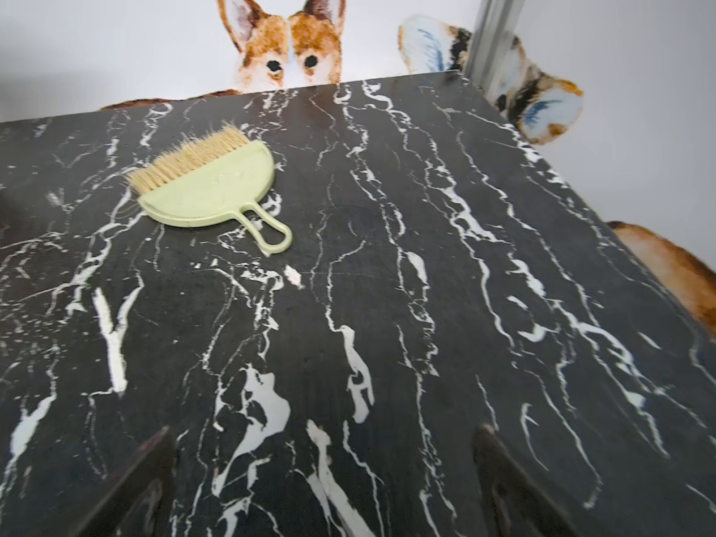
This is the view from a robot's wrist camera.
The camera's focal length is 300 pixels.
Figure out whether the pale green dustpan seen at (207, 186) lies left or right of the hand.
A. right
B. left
B
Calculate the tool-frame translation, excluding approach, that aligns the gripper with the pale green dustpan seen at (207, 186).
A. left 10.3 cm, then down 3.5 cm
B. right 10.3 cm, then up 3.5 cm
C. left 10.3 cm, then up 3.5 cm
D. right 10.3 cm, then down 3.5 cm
C
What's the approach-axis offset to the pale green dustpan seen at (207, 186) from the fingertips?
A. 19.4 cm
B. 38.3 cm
A
